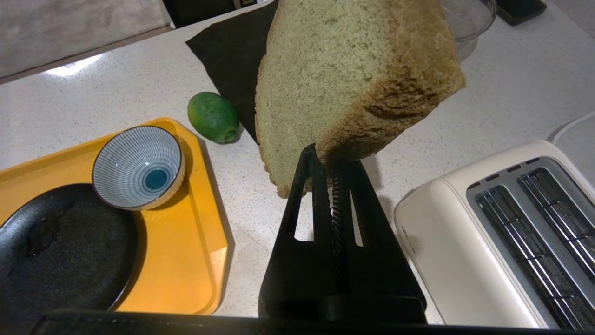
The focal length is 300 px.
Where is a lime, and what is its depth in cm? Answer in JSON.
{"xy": [211, 112], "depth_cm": 41.1}
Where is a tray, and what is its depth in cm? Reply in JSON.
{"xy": [178, 285], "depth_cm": 37.1}
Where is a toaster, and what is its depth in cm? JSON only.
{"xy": [494, 221], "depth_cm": 25.5}
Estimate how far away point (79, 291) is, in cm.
37.0
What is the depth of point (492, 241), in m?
0.24
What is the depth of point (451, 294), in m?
0.31
